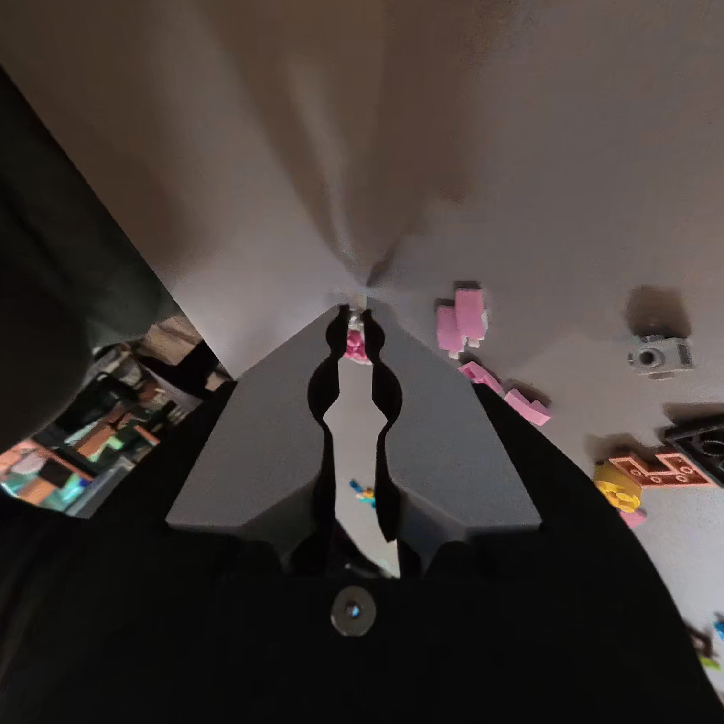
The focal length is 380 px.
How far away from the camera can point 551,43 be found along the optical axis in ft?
0.231

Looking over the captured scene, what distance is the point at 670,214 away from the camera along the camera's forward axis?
0.264 ft

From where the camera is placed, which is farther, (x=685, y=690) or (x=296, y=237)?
(x=296, y=237)

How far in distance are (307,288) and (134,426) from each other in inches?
168.30

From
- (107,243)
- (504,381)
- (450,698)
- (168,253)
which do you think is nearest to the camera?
(450,698)

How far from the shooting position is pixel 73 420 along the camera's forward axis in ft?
11.226

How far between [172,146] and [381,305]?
111mm

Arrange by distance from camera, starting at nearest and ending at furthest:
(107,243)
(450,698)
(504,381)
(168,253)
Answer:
(450,698)
(504,381)
(168,253)
(107,243)

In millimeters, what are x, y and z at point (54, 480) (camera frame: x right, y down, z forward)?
(-2710, 1033, 3397)

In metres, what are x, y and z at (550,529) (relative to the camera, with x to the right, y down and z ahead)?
(0.031, 0.027, 0.065)

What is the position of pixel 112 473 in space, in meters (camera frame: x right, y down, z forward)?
(-1.834, 0.810, 2.838)

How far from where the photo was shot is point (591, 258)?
9.6cm

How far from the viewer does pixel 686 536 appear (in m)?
0.156

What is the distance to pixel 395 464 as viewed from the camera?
0.076 m

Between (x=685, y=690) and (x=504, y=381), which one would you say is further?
(x=504, y=381)

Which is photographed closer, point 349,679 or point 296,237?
point 349,679

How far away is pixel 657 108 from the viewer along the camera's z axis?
2.73 inches

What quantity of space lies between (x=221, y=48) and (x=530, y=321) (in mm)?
125

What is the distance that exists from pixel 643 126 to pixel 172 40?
0.448ft

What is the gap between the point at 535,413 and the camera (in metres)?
0.145

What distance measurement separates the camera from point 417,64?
8.5 centimetres

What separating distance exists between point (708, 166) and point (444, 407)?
6.8 cm

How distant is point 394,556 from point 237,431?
1.752 feet
